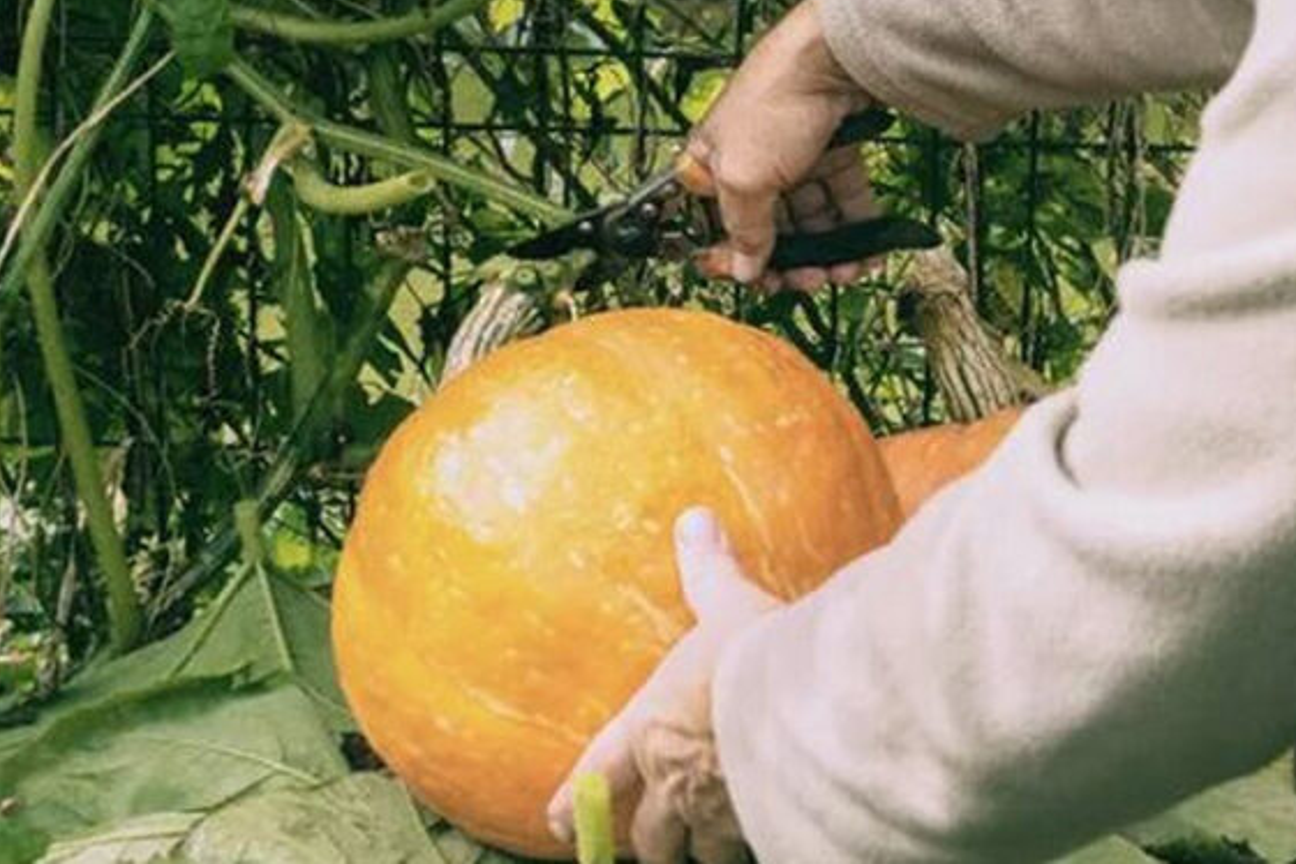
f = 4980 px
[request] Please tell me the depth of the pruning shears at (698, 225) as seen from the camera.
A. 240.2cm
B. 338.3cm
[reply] A
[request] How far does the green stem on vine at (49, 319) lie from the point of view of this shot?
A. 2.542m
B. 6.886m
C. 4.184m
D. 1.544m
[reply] A
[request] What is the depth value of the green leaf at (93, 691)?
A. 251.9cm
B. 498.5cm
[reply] A
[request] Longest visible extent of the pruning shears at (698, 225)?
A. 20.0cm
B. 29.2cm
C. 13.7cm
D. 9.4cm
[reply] A
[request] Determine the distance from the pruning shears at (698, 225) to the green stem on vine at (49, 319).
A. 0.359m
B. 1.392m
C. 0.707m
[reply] A
